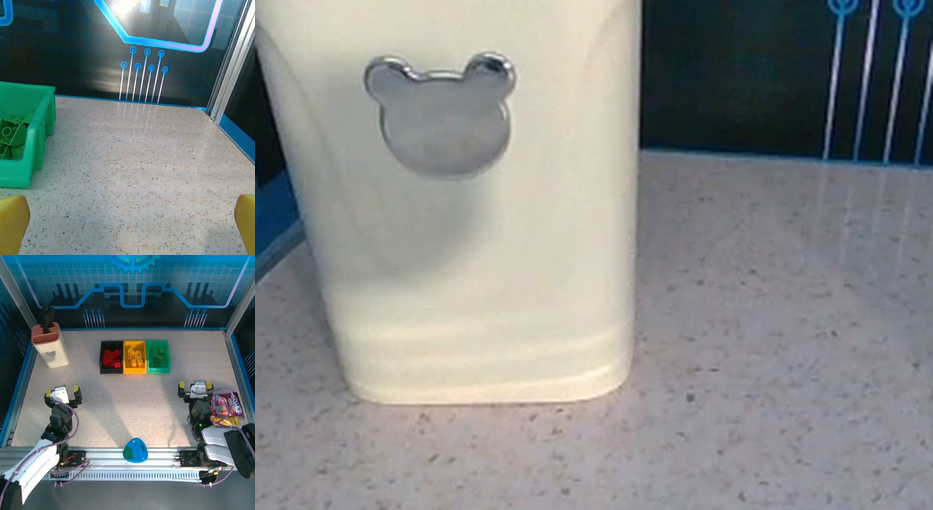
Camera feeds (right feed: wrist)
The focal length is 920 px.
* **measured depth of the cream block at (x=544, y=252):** 32.3 centimeters
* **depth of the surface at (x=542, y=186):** 31.0 centimeters
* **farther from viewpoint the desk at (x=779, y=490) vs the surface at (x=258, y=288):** the surface at (x=258, y=288)
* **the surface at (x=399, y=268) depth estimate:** 32.6 centimeters
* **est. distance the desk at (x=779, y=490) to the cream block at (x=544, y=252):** 11.6 centimeters
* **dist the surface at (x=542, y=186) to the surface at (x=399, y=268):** 6.1 centimeters
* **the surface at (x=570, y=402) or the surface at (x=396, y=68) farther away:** the surface at (x=570, y=402)
